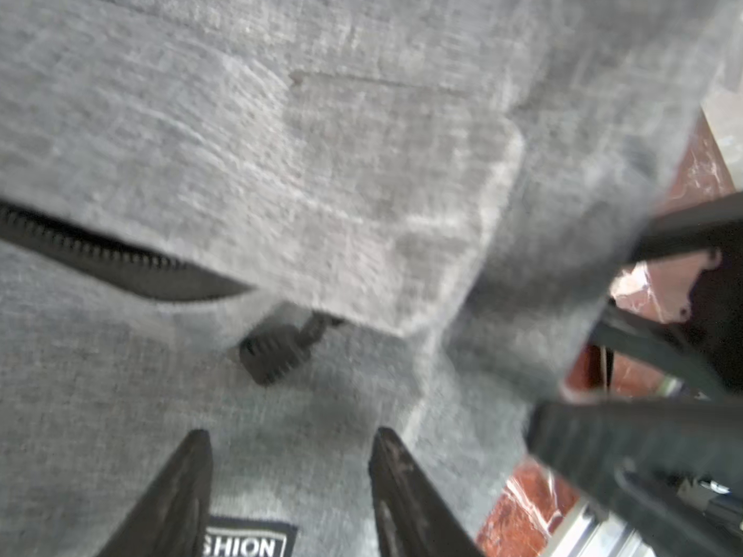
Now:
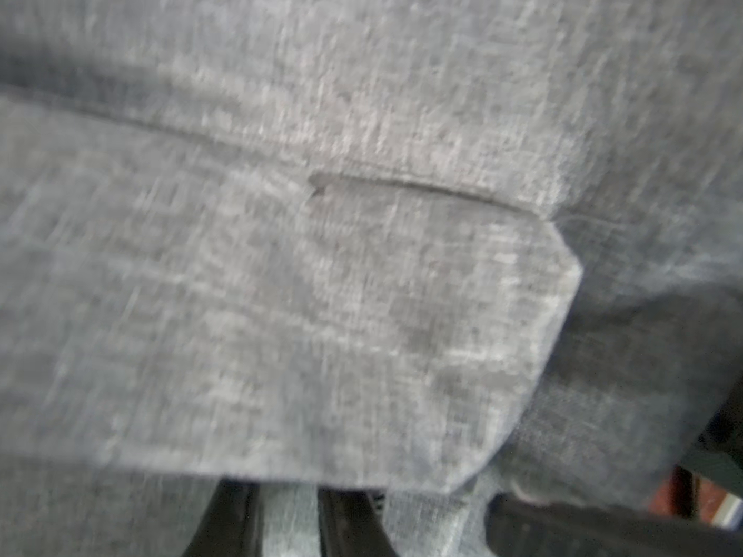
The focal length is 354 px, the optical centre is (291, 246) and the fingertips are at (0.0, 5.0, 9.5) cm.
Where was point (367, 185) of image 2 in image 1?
[341, 79]
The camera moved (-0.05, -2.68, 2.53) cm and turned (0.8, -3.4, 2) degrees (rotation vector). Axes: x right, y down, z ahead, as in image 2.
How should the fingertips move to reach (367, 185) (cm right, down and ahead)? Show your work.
Same point in image 1: (341, 79)
Lens distortion: small, but non-square pixels can throw off triangulation
Depth ≈ 7.7 cm
Right of the camera = (x − centre x) × depth / focal length = (367 − 291) × 7.7 / 354 = 1.7 cm
Down from the camera = (y − centre y) × depth / focal length = (185 − 246) × 7.7 / 354 = -1.3 cm
Offset = (right, down, depth) − fingertips = (1.7, -1.3, 7.7) − (0.0, 5.0, 9.5) = (1.7, -6.3, -1.8) cm
Between the fingers? no
